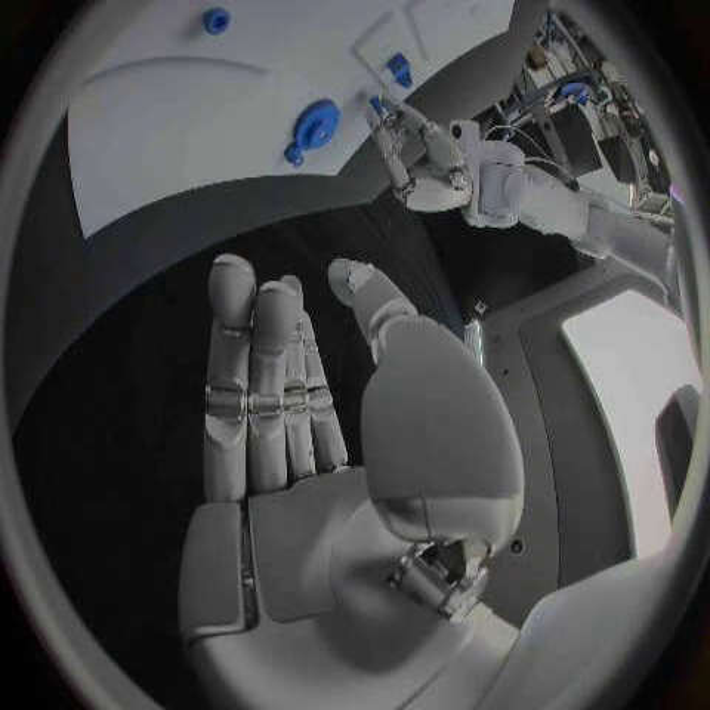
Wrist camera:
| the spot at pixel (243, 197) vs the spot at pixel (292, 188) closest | the spot at pixel (243, 197) |
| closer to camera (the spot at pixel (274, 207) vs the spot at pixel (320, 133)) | the spot at pixel (320, 133) |
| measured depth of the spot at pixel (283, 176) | 24.3 centimeters |
